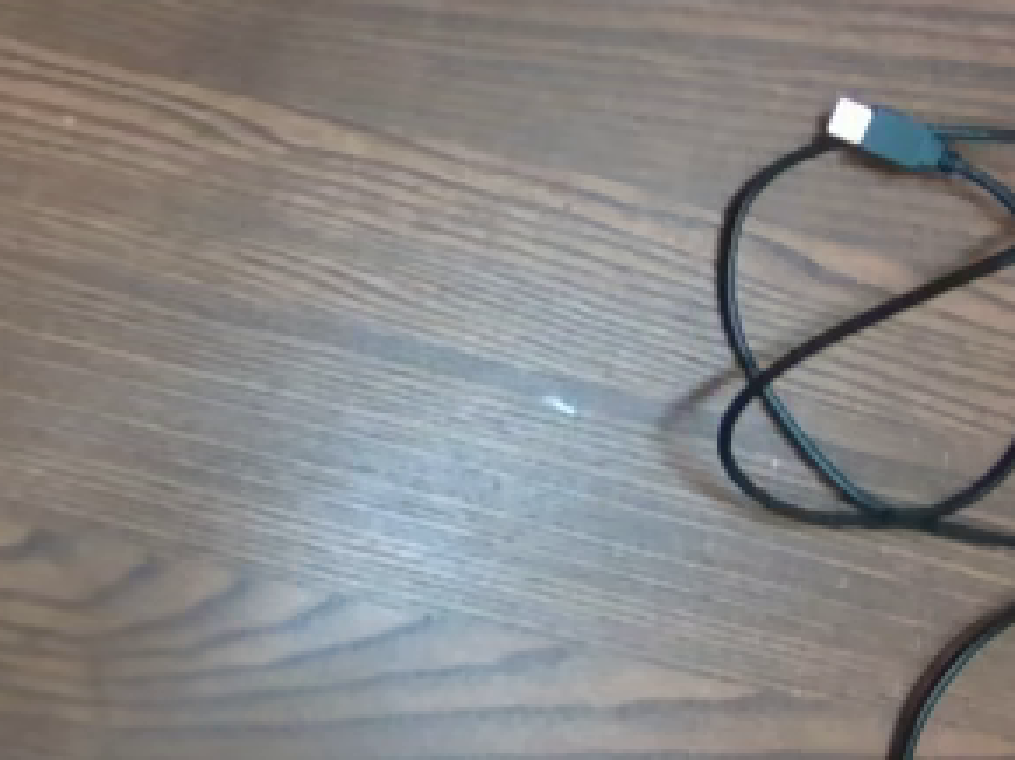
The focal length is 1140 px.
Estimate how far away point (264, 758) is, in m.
0.38
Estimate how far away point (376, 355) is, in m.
0.39
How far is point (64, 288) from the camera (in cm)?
38.4
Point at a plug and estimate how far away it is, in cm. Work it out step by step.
Location: (880, 131)
Edge pixels: (833, 109), (944, 160)
Apparent size = √((944 − 833)² + (160 − 109)²) = 122 px
True size ≈ 4.4 cm
Distance from the camera = focal length × true size ÷ apparent size = 1140 × 4.4 ÷ 122 = 41.1 cm
